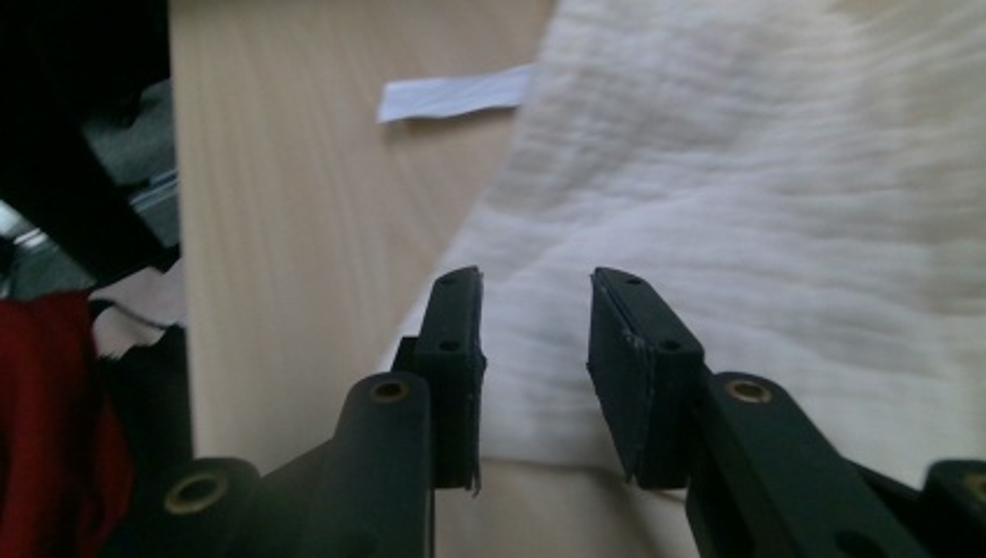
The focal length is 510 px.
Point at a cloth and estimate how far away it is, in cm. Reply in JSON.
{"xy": [756, 198], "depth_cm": 14.8}
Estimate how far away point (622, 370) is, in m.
0.080
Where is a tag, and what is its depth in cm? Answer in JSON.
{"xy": [454, 94], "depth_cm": 19.7}
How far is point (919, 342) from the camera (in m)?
0.119
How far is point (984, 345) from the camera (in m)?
0.116
